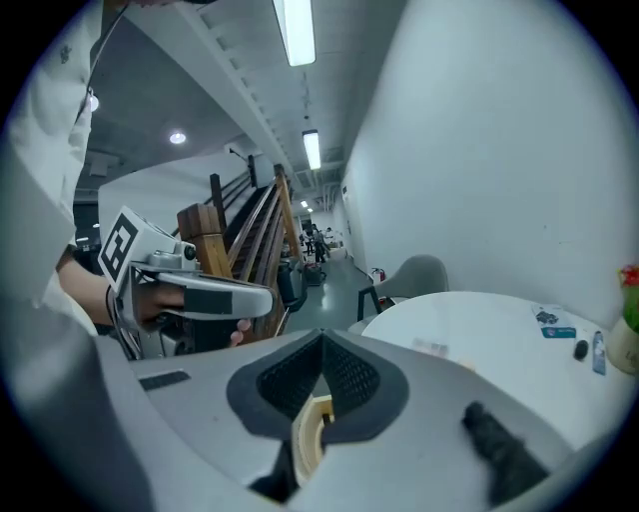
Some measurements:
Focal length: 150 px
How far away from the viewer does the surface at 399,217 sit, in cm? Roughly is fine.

118 cm or so.

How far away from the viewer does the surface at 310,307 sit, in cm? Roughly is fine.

215 cm or so.

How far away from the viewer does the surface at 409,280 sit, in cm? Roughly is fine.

86 cm or so.

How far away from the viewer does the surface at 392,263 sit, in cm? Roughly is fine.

151 cm or so.

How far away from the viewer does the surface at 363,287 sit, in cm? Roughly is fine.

250 cm or so.

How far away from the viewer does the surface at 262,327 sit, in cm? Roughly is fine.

123 cm or so.

